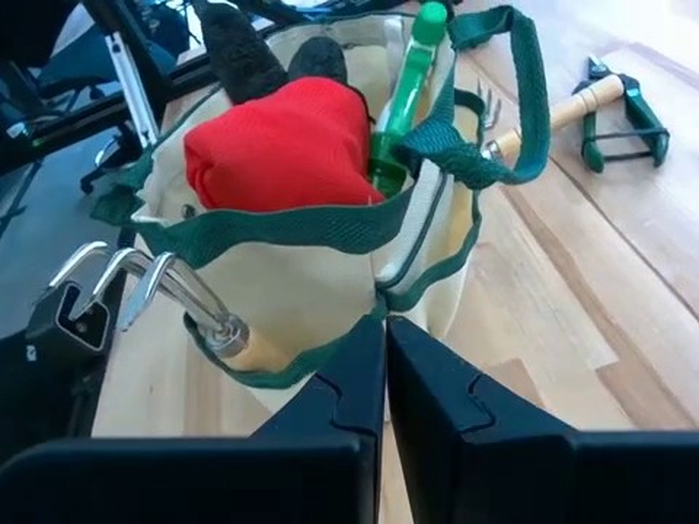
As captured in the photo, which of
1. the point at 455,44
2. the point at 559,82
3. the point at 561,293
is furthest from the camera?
the point at 559,82

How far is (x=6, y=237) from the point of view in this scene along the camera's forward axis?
243.6cm

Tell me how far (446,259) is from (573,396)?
10.4 centimetres

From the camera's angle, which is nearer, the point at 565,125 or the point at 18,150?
the point at 565,125

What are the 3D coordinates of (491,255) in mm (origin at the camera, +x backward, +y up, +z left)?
(-309, 4, -92)

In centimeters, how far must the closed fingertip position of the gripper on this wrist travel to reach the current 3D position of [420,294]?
8.2

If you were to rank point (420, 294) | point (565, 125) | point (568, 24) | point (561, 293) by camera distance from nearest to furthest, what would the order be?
1. point (420, 294)
2. point (561, 293)
3. point (565, 125)
4. point (568, 24)

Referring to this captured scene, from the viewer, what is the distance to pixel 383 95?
10.66 inches

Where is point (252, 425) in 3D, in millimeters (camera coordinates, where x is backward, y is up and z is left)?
(-279, -96, 57)

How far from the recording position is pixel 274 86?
243 millimetres

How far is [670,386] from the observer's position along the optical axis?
223 millimetres

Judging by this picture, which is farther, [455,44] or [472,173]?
[455,44]

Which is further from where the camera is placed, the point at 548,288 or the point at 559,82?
the point at 559,82

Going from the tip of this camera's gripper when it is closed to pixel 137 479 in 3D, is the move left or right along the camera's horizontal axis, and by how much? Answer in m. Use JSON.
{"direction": "left", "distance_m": 0.026}

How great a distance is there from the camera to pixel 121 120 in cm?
67.8

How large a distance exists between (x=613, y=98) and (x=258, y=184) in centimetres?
28.7

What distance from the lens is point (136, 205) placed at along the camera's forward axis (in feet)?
0.628

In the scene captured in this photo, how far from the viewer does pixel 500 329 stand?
27.2cm

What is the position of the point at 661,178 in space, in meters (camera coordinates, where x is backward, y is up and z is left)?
(-0.304, 0.054, -0.202)

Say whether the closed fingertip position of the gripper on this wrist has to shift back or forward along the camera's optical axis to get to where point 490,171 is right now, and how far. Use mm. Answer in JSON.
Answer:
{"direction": "forward", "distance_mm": 25}

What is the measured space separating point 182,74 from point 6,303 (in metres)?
1.877

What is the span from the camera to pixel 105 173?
97.51 inches

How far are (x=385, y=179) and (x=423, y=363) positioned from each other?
5.84 inches

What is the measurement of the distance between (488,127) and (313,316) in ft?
0.946

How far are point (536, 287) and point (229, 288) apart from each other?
19.0cm

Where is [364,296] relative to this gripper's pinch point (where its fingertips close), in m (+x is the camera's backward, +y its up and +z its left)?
(-0.066, 0.005, 0.004)

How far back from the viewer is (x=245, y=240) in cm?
16.3
